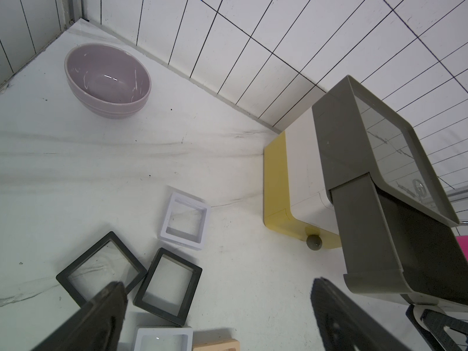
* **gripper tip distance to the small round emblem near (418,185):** 37 cm
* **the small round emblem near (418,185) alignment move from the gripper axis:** 31 cm right / 6 cm down
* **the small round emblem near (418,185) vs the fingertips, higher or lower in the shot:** higher
